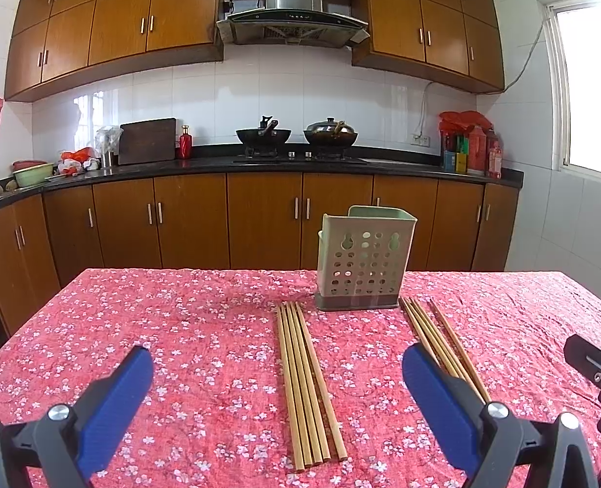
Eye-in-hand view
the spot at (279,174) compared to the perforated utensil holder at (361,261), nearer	The perforated utensil holder at (361,261).
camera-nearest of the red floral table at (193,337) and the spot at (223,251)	The red floral table at (193,337).
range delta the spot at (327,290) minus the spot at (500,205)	-128.1 cm.
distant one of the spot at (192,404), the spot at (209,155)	The spot at (209,155).
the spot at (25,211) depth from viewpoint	112.2 cm.
